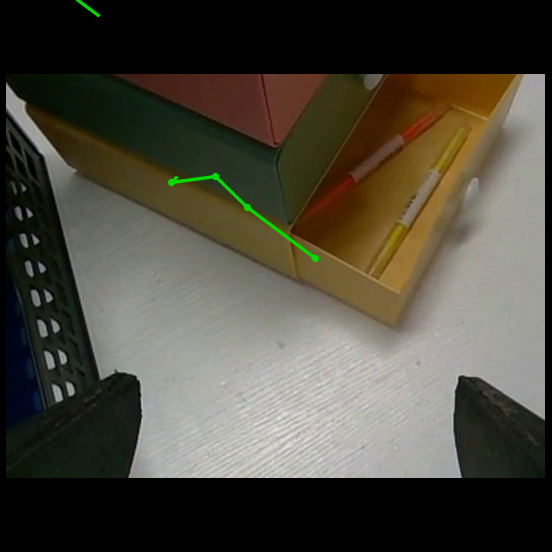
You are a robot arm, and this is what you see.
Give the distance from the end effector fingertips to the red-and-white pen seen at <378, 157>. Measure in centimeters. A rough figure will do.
32 cm.

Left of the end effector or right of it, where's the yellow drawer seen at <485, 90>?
Right.

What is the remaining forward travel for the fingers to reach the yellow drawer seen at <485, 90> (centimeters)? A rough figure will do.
31 cm.

